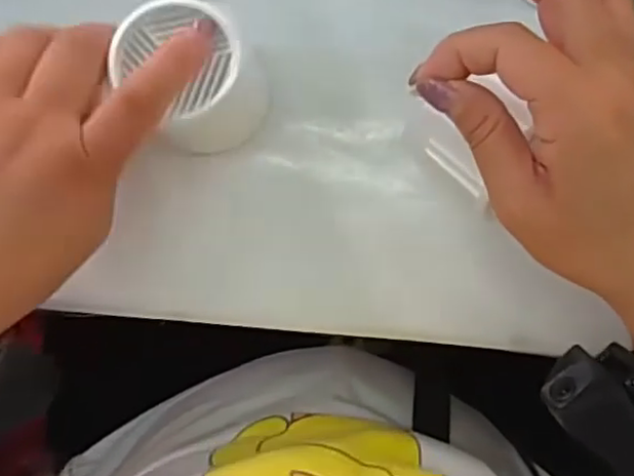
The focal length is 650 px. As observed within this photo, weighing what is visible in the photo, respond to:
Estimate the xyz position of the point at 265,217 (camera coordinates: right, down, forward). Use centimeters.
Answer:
(-2.4, -1.1, 33.5)

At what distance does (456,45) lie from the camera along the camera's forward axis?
0.730 feet

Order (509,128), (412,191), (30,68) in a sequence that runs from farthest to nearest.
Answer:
(412,191) → (30,68) → (509,128)

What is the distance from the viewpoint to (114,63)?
29.0cm

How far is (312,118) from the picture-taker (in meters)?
0.332

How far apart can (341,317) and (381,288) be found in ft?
0.078

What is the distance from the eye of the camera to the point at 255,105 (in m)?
0.333

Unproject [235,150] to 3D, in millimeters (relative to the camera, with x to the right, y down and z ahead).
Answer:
(-39, -45, 334)

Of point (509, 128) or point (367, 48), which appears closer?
point (509, 128)

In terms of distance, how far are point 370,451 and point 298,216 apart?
0.119 metres

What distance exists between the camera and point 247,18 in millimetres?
333

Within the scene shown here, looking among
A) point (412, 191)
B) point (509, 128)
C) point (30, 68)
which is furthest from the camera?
point (412, 191)

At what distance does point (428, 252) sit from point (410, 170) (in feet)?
0.138

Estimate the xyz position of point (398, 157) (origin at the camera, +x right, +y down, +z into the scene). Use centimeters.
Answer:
(4.2, -4.1, 32.4)

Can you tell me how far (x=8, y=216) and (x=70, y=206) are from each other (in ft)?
0.073

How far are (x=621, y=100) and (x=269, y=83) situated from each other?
0.183 meters

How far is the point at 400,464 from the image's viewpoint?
12.66 inches

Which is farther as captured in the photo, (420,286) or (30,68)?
(420,286)

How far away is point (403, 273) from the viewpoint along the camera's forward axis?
12.84 inches

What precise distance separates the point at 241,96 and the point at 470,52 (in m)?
0.144

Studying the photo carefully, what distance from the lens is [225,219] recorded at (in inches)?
13.20

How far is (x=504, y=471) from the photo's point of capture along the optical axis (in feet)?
1.345

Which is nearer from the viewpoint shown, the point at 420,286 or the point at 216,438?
the point at 420,286
